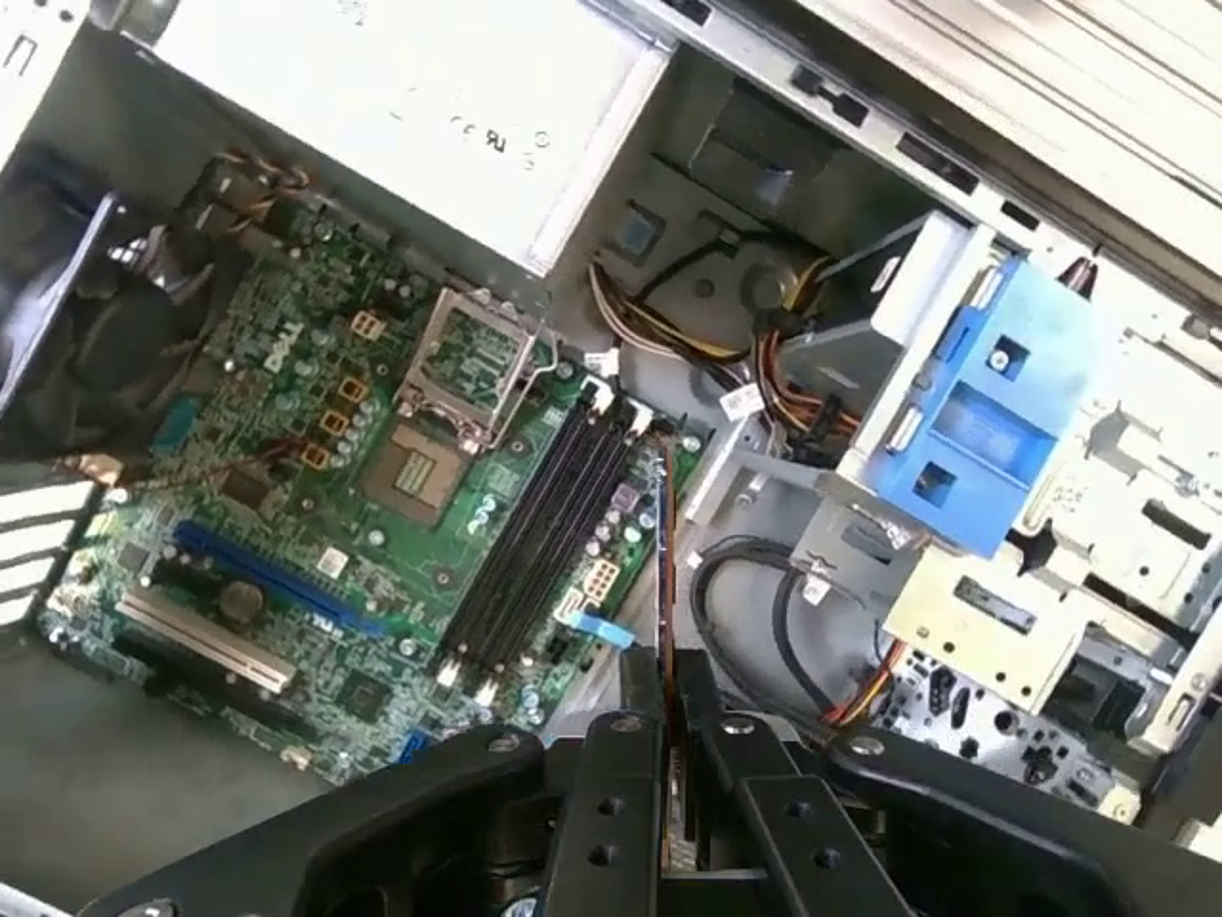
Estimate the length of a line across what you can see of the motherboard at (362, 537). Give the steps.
True size ≈ 24.8 cm
Endpoints: (264, 746), (476, 295)
Size in pixels = √((476 − 264)² + (746 − 295)²) = 498 px
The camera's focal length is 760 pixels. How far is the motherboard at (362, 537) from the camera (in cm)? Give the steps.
Distance = focal length × true size ÷ size in pixels = 760 × 24.8 ÷ 498 = 37.8 cm
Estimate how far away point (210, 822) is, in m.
0.319
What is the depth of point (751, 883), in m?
0.084
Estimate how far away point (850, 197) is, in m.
0.268
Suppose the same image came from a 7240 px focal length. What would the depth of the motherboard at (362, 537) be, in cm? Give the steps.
Distance = focal length × true size ÷ size in pixels = 7240 × 24.8 ÷ 498 = 360.5 cm
